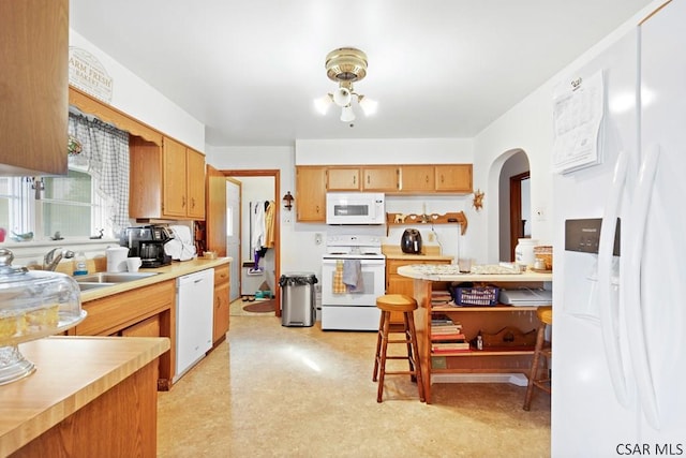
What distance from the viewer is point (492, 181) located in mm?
3740

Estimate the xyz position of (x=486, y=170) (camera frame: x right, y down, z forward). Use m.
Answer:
(1.66, -0.68, 3.77)

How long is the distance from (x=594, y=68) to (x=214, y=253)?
3.53 m

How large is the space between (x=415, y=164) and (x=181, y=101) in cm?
272

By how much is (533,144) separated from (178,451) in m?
3.37

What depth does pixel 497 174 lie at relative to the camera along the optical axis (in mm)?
3729

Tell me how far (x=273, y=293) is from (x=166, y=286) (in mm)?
3225

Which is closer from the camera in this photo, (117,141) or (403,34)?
(403,34)

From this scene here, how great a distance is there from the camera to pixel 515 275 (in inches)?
85.2

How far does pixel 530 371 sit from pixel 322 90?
2.68 meters

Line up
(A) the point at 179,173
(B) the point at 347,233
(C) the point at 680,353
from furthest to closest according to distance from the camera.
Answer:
(B) the point at 347,233 > (A) the point at 179,173 > (C) the point at 680,353

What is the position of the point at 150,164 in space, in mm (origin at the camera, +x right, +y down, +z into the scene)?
(-1685, -563, 2852)

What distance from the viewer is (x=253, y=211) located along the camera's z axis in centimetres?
577

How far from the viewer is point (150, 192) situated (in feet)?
9.39

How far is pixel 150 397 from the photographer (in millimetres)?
910

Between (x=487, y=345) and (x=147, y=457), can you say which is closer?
(x=147, y=457)

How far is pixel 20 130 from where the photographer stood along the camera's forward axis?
1.94 feet

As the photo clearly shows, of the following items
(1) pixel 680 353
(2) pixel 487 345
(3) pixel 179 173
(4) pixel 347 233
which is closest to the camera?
(1) pixel 680 353

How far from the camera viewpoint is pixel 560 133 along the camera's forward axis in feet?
4.08

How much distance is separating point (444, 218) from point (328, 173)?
1.64m

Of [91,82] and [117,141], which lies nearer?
[91,82]

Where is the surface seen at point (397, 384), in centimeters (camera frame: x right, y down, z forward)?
(42, 120, 251)

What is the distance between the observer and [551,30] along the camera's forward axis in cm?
192
